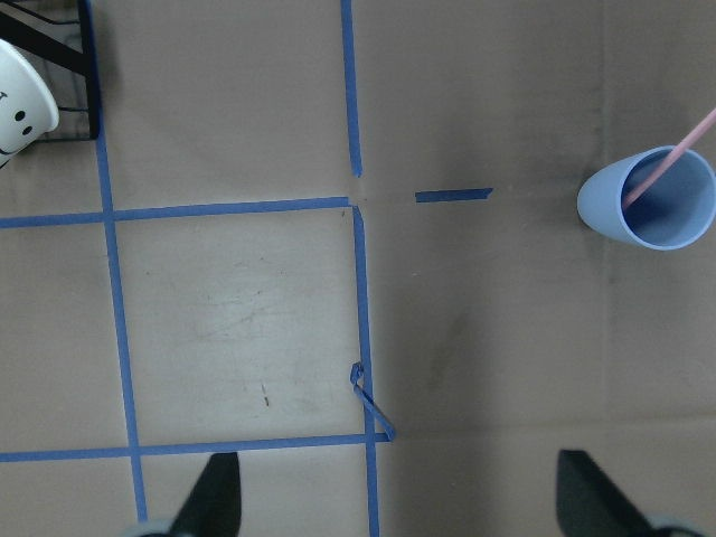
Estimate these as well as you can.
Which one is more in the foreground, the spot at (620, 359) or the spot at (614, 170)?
spot at (614, 170)
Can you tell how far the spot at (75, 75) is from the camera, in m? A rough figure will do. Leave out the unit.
0.48
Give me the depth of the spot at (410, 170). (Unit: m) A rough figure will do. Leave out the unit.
0.49
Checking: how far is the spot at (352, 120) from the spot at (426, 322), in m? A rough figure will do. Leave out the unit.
0.21
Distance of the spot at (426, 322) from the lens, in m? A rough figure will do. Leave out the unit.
0.51
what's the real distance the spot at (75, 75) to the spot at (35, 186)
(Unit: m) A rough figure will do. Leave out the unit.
0.11
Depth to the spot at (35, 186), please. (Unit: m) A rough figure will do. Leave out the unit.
0.49
